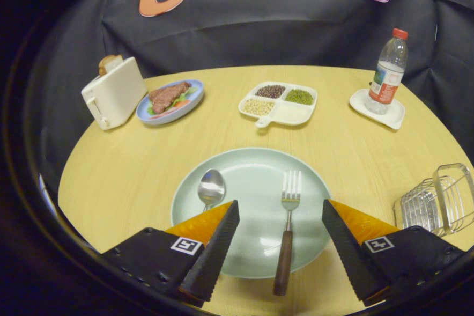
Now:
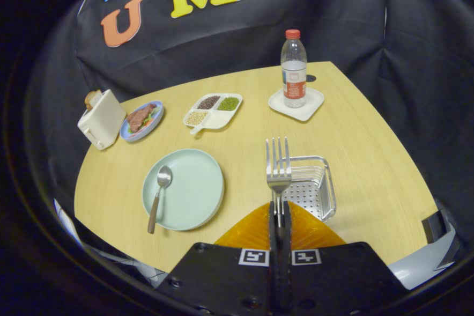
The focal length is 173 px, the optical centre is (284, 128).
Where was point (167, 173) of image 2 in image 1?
[216, 183]
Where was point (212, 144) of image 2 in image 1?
[286, 143]
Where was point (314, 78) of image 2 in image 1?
hidden
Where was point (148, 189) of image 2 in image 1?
[181, 204]
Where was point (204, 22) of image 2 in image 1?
[261, 6]
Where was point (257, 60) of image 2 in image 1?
[313, 58]
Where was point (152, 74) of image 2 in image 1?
[186, 53]
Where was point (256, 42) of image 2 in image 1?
[314, 39]
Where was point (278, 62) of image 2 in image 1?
[332, 64]
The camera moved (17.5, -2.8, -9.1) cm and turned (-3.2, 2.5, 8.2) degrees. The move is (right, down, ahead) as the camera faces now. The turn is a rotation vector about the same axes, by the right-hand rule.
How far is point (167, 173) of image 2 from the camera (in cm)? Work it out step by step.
Match in image 1: (216, 183)
Lens distortion: too large to triangulate
Depth ≈ 31.4 cm
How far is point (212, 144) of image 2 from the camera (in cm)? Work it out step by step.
Match in image 1: (286, 143)
Lens distortion: too large to triangulate
Depth ≈ 39.7 cm
